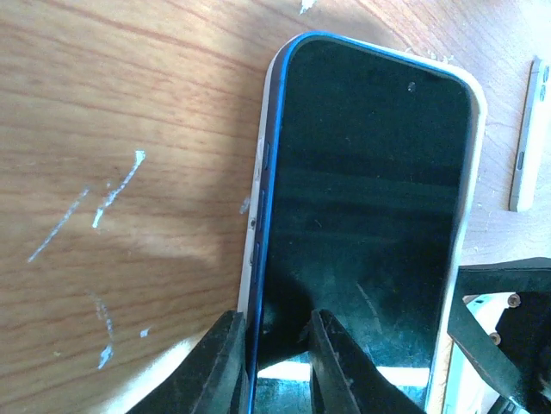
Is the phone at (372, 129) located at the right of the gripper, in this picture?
yes
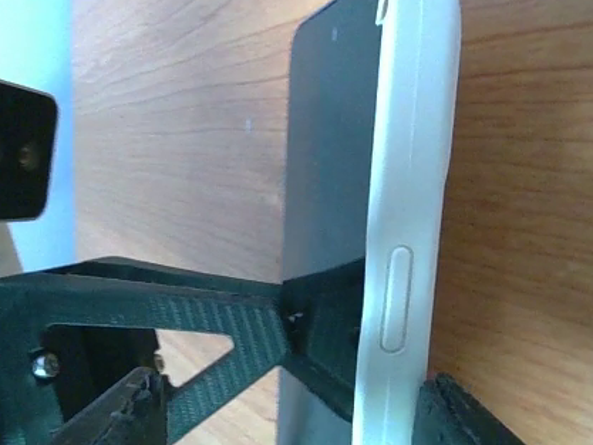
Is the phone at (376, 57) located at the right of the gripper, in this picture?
yes
